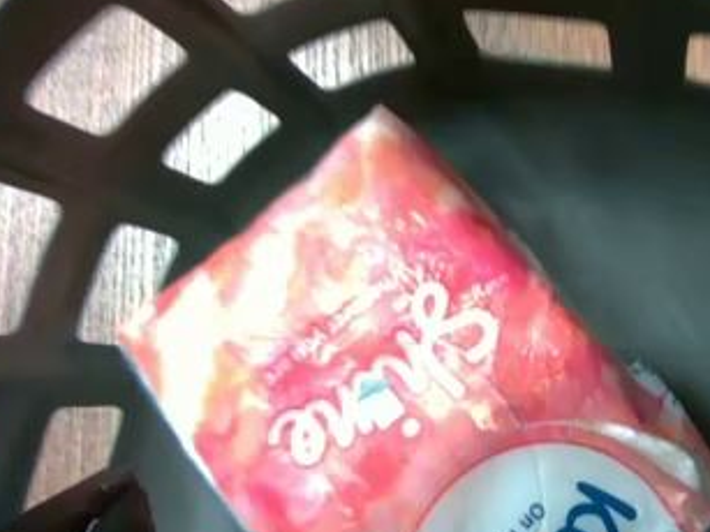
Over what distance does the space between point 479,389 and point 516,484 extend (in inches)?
0.50

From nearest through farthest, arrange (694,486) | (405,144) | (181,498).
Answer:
(694,486) → (405,144) → (181,498)

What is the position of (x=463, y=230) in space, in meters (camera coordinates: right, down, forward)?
(0.016, -0.005, 0.105)

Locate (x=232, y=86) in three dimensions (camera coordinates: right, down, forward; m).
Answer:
(-0.018, -0.028, 0.119)

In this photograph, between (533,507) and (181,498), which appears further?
(181,498)

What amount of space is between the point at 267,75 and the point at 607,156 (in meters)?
0.056

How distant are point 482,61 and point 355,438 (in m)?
0.064

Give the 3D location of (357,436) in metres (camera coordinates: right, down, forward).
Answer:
(0.001, 0.023, 0.102)

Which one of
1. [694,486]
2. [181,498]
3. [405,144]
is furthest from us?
[181,498]

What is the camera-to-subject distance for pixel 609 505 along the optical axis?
89mm

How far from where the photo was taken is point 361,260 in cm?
10.7

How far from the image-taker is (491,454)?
95 millimetres

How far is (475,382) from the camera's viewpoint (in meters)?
0.098

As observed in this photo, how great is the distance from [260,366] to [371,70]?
5.9 centimetres

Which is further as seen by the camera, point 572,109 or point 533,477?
point 572,109

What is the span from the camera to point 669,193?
4.52 inches

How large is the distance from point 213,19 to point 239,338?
45 mm

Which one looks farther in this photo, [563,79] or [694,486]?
[563,79]

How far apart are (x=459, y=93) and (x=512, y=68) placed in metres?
0.012

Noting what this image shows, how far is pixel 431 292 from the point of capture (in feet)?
0.337

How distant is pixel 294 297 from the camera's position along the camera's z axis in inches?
4.31

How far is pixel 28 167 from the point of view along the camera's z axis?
0.360 feet

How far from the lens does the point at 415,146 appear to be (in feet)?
0.369
